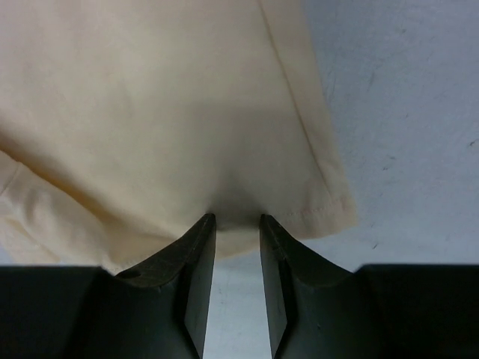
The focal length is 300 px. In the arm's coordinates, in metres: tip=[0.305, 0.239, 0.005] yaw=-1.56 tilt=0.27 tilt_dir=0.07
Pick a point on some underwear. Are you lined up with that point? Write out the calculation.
Underwear: pixel (186, 112)
Where the gripper would land: (232, 215)
Gap right in the image: about -0.018 m
Gap up in the image: about 0.055 m
Image right, in the arm's axes = (cos(yaw), sin(yaw)) = (cos(-1.56), sin(-1.56)) = (0.011, -1.000)
Image up, in the arm's axes = (-sin(yaw), cos(yaw)) = (1.000, 0.011)
Move = gap right * image right + gap up * image up = -0.018 * (0.011, -1.000) + 0.055 * (1.000, 0.011) = (0.055, 0.019) m
Target = tip + move = (0.305, 0.239) + (0.055, 0.019) = (0.360, 0.258) m
Length of the move = sqrt(0.055^2 + 0.019^2) = 0.058 m
Lined up (within 0.02 m)? 0.058 >= 0.02, so no
